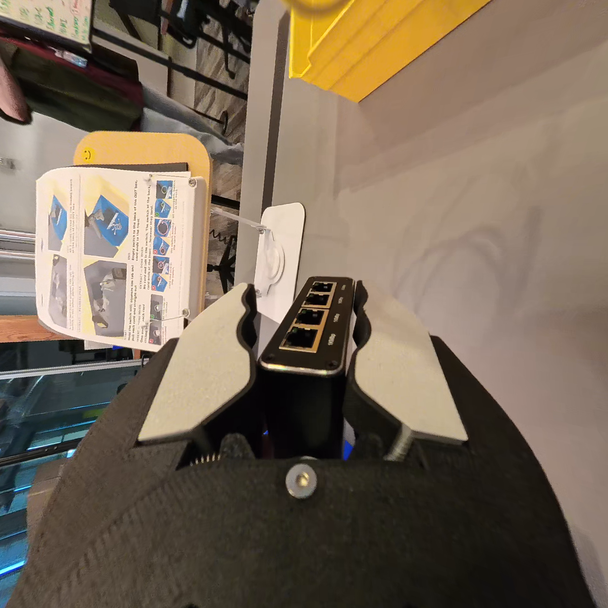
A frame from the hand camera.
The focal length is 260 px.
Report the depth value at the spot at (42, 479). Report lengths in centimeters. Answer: about 272.0cm
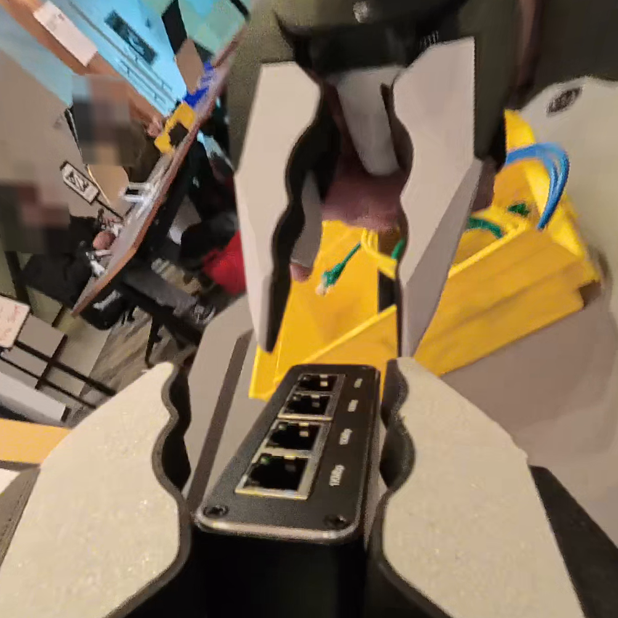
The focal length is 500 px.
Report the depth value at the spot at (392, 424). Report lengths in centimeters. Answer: about 9.9cm
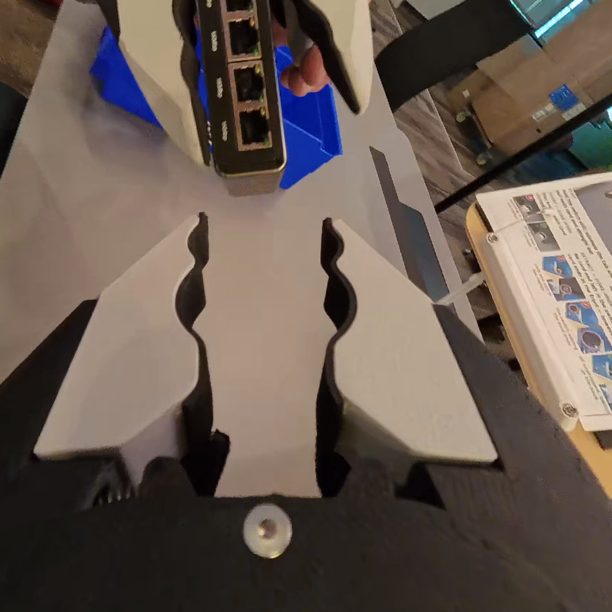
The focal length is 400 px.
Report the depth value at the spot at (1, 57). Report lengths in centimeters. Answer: about 104.5cm
